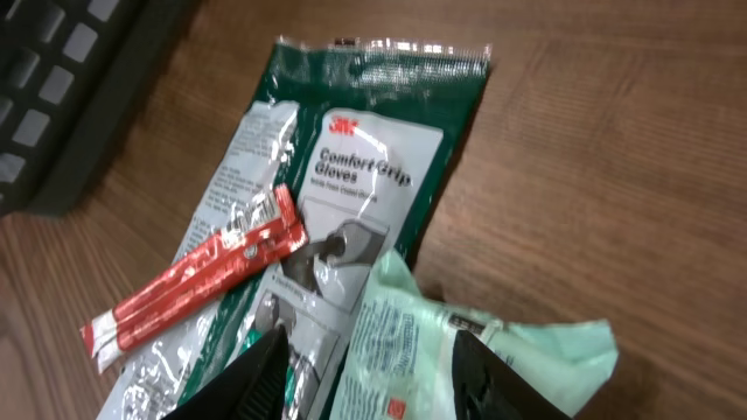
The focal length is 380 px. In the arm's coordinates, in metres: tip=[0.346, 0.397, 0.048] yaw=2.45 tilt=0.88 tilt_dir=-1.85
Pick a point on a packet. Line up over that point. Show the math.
Packet: pixel (395, 380)
Going straight down, the gripper lands at: (407, 348)
Gap right in the picture: about -0.005 m
Gap up in the picture: about -0.009 m
Picture right, in the arm's axes = (cos(yaw), sin(yaw)) = (cos(2.45), sin(2.45)) = (-0.770, 0.638)
Picture up, in the arm's axes = (-sin(yaw), cos(yaw)) = (-0.638, -0.770)
Move = gap right * picture right + gap up * picture up = -0.005 * (-0.770, 0.638) + (-0.009) * (-0.638, -0.770) = (0.010, 0.004) m
Target = tip + move = (0.346, 0.397) + (0.010, 0.004) = (0.356, 0.401) m
Length of the move = sqrt(0.010^2 + 0.004^2) = 0.011 m
Lined up before the move (within 0.02 m)? 0.011 < 0.02, so yes
